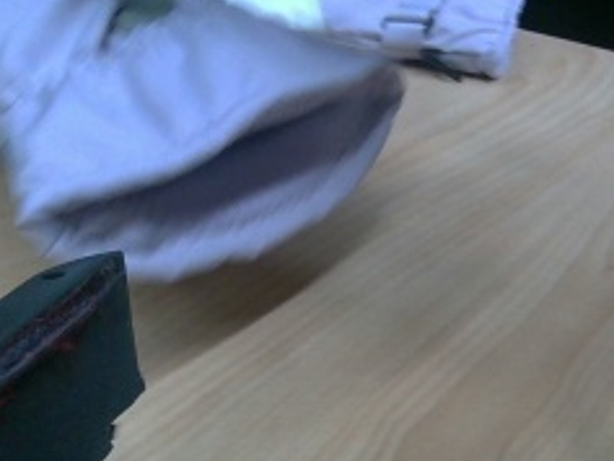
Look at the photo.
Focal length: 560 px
### Find the depth of pixel (247, 172). [cm]
about 15.7 centimeters

### If you measured from the camera, would pixel (444, 164) or pixel (203, 115) be closer?
pixel (203, 115)

### Is pixel (16, 268) more than 30 centimeters from where the picture was taken? Reply YES or NO.
NO

### What's the depth of pixel (506, 11) in this frame (cm)?
about 36.6 centimeters

### Distance of pixel (317, 9) from the lens (cm)?
about 37.7 centimeters

### Camera distance of pixel (273, 345) (cm)?
about 17.6 centimeters

### Estimate the true distance between pixel (506, 11) and pixel (16, 268). [cm]
about 32.3 centimeters

